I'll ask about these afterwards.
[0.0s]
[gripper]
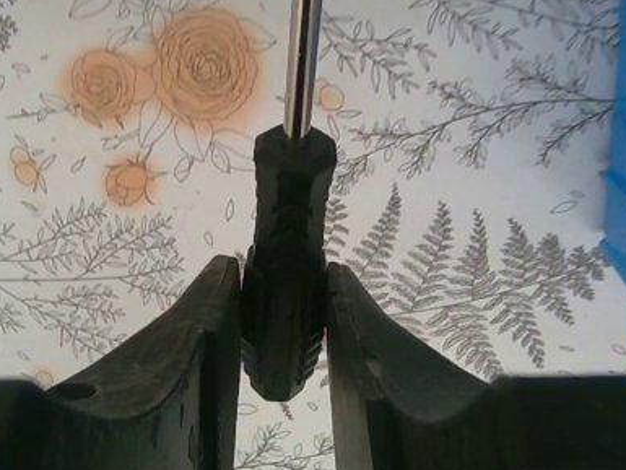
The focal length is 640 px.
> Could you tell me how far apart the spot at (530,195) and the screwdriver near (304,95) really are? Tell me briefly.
About 5.5 in.
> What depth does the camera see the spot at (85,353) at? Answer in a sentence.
It's roughly 11.1 in from the lens.
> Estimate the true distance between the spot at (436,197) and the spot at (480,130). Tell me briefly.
Around 1.1 in.
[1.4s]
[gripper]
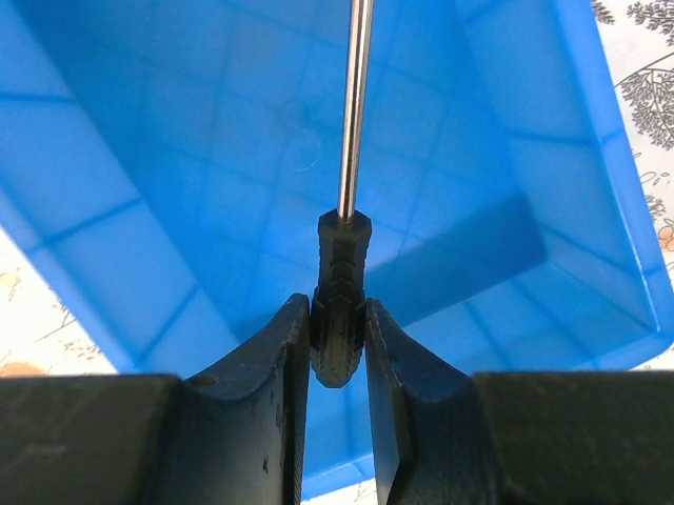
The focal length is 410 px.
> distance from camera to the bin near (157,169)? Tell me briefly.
About 8.3 in from the camera.
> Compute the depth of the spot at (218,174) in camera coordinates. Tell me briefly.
Maybe 8.3 in.
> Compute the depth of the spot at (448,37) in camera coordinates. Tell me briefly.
Maybe 7.5 in.
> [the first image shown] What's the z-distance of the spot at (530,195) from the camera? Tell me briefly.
9.1 in.
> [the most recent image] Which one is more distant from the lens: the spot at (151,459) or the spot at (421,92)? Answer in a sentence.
The spot at (421,92) is more distant.
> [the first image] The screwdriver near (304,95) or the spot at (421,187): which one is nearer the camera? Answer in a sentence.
I'd say the screwdriver near (304,95).
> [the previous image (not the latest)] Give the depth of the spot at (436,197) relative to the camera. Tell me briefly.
9.3 in from the camera.
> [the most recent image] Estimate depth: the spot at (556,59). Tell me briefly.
5.2 in, roughly.
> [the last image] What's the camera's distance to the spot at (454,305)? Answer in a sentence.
The depth is 9.2 in.
